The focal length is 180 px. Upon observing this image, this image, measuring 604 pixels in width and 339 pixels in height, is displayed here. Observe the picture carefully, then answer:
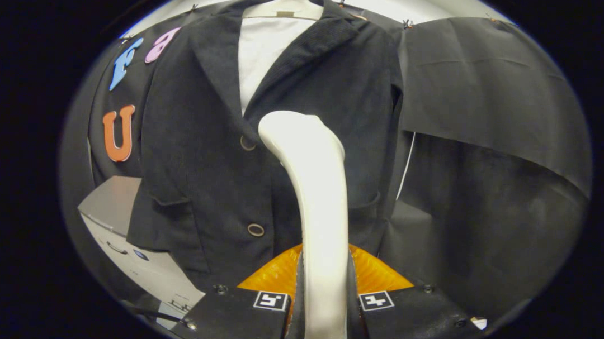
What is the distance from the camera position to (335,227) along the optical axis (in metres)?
0.110

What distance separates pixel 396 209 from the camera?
2.559 ft

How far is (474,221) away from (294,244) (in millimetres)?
647

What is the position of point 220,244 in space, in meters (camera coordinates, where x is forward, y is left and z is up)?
(0.203, 0.114, -0.113)

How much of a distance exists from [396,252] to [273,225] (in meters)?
0.837

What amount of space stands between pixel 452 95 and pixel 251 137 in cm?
66.0

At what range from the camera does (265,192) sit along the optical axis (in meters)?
0.205

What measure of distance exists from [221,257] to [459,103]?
76.3 centimetres

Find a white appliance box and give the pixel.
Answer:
(133, 250)

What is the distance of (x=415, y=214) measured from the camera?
0.684m

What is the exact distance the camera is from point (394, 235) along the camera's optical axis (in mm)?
758

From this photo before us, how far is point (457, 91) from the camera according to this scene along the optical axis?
376 millimetres

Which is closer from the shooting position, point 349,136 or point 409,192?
point 349,136

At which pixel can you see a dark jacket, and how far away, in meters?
(200, 138), 0.179 meters

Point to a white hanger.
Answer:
(287, 7)

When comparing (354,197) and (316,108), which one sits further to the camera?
(354,197)

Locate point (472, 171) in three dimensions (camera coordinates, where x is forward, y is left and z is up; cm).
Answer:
(41.0, -58.5, -0.1)

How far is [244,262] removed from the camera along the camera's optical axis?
21.0 centimetres

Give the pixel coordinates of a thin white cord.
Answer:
(407, 163)

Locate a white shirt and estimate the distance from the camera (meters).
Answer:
[262, 55], 0.176 meters

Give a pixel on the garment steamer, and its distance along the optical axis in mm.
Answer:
(315, 194), 117 mm

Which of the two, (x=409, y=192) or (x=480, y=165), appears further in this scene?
(x=409, y=192)

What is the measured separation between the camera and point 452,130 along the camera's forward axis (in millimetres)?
426
